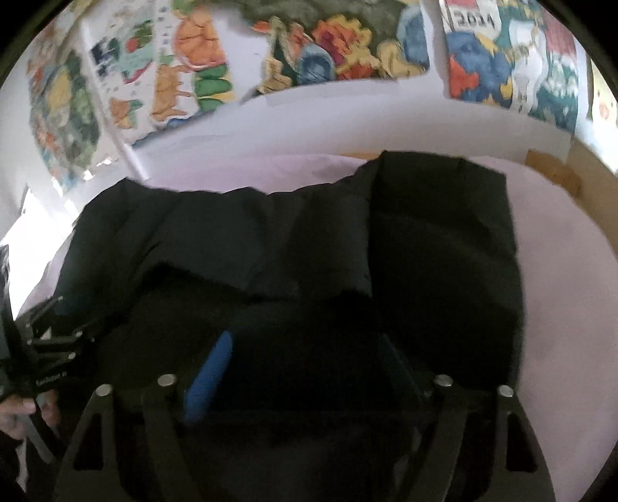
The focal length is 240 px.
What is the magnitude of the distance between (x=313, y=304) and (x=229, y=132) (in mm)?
314

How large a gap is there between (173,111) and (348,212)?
0.337m

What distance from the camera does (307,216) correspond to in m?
0.153

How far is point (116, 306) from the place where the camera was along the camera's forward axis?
0.459 ft

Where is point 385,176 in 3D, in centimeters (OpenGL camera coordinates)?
(6.2, 7.1, -16.7)

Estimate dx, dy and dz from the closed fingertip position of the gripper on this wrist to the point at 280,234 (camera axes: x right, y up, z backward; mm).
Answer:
(-17, 58, -21)

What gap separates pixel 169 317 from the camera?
0.126 meters

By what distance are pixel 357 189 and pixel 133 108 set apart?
405mm

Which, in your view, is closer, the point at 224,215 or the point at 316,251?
the point at 316,251

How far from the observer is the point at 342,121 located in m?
0.269

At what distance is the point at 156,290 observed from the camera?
0.463 feet

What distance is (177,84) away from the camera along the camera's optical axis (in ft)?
0.760

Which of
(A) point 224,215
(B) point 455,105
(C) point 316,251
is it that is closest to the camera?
(C) point 316,251

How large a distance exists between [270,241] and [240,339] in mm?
65

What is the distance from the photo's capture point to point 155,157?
34.9 centimetres

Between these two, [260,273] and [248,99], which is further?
[248,99]

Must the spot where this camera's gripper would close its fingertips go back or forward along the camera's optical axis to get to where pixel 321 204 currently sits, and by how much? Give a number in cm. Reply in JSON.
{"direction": "forward", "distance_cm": 2.5}

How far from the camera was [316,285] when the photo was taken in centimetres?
12.2

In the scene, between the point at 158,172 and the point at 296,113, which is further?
the point at 158,172

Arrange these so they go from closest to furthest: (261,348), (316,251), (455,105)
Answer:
(261,348)
(316,251)
(455,105)

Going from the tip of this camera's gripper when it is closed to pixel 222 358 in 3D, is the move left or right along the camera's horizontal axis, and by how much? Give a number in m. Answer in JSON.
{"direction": "left", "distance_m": 0.039}

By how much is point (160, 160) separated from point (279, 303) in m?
0.413

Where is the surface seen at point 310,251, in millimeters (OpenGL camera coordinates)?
(3, 9, -133)

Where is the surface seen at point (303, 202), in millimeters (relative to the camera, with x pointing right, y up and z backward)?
(-1, 47, -164)

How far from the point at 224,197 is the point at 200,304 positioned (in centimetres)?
8.3

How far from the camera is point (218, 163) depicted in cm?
30.0

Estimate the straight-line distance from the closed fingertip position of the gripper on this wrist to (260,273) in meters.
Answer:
0.043
